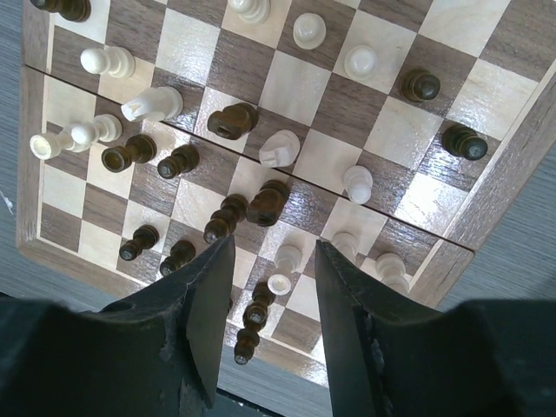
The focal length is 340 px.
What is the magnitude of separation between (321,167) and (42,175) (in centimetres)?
18.5

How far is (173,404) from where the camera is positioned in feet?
0.245

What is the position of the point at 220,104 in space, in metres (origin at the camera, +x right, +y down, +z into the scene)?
(-0.032, -0.057, 0.186)

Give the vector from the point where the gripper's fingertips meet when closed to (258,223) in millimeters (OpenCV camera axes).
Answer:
(-7, -10, 16)

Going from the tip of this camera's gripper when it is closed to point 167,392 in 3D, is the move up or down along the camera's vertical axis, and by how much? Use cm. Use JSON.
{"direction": "down", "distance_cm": 2.0}

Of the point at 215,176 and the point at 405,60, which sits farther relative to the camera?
the point at 215,176

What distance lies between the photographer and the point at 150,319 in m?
0.060

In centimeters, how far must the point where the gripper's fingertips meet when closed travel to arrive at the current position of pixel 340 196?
6.2

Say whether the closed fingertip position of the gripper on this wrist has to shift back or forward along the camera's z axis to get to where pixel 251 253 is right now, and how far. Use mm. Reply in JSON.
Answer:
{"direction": "forward", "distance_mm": 68}

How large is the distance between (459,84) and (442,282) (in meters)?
0.111

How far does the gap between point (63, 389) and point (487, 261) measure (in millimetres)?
240

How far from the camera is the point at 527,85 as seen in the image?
0.516 ft

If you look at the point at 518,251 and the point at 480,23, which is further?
the point at 518,251

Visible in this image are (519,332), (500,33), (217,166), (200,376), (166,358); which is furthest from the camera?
(217,166)

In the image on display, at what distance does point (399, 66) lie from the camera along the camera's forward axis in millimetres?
164

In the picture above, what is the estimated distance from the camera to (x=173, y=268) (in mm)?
204

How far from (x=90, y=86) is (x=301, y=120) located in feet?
0.407

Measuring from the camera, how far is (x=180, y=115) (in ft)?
0.630

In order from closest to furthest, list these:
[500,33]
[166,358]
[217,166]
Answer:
1. [166,358]
2. [500,33]
3. [217,166]

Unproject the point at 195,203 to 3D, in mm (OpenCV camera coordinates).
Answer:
(-52, -3, 211)

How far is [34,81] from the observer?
0.656 feet

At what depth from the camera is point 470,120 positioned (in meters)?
0.167

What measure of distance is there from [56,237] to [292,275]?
177 millimetres

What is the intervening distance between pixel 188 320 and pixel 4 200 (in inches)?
11.09

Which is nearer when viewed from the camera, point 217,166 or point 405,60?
point 405,60

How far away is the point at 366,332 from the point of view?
0.208ft

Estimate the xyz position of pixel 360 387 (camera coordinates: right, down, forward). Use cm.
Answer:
(1.7, 3.7, 7.0)
